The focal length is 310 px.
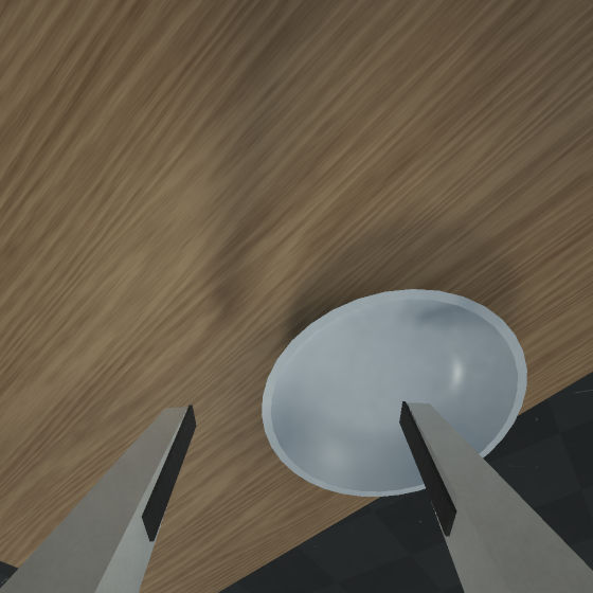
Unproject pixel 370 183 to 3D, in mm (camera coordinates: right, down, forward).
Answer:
(22, -34, 94)

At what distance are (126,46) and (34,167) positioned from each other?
4.3cm

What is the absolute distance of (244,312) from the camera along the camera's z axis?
0.362 ft

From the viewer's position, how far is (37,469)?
13.8 cm

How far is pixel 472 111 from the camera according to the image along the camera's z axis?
0.09 meters

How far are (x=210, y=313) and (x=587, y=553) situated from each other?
26.2cm

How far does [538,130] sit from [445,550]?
0.700ft

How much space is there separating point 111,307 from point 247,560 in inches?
6.31

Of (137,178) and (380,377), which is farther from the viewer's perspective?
(380,377)

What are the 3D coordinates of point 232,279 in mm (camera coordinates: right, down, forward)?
(-22, -6, 105)

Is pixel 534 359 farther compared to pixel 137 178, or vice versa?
pixel 534 359

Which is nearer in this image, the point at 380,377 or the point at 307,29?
the point at 307,29

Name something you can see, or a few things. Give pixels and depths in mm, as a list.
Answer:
- bowl [379,369]: 117 mm

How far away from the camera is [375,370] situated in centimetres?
11.8

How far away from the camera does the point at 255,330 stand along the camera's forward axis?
11.3cm

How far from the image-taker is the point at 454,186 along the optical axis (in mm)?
96

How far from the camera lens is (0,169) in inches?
3.51

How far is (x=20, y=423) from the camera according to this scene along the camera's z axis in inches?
4.99
